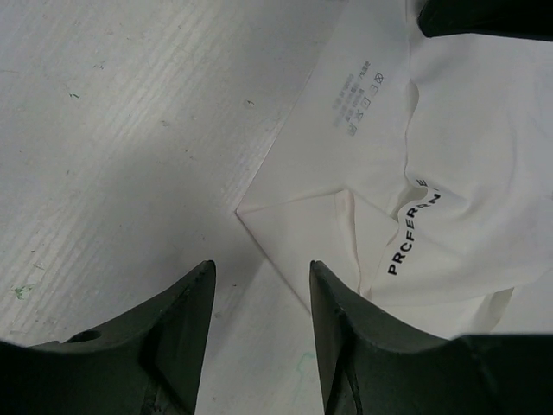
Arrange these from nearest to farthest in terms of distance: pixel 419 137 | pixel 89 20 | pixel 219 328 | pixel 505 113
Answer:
pixel 89 20, pixel 219 328, pixel 419 137, pixel 505 113

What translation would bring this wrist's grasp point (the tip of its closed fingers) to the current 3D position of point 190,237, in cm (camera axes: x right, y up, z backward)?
(-3.5, 1.2, -1.1)

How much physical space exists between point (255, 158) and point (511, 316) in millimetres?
234

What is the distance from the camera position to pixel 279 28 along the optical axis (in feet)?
0.529

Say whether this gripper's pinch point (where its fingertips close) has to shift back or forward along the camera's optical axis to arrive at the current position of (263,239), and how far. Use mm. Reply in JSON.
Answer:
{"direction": "forward", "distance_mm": 24}

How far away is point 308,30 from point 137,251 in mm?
134

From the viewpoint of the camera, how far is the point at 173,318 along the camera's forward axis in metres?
0.086

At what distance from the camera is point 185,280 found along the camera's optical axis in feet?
0.380

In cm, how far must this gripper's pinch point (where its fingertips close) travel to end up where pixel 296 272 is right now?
3.9

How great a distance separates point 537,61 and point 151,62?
9.73 inches

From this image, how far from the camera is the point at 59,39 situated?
5.17 inches

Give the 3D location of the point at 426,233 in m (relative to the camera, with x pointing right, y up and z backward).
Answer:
(0.091, -0.014, -0.211)

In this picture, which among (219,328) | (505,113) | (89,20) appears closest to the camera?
(89,20)

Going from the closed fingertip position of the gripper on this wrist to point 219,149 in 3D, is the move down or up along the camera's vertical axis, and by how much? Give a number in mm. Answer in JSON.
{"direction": "up", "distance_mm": 53}

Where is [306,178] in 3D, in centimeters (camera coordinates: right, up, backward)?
(1.3, 1.7, -17.7)

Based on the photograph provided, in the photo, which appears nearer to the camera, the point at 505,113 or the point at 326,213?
the point at 326,213

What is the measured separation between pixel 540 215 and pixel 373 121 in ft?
0.546

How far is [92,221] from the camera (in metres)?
0.144

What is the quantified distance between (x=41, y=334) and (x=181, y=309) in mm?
93

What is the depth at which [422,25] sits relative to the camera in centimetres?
18.4

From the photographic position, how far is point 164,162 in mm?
151

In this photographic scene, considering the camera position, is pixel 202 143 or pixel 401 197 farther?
pixel 401 197

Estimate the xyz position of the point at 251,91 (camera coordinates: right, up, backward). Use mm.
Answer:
(-14, 57, -161)

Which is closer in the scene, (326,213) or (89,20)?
(89,20)

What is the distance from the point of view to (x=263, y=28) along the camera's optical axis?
0.520ft

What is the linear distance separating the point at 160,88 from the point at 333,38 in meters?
0.090

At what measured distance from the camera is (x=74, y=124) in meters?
0.137
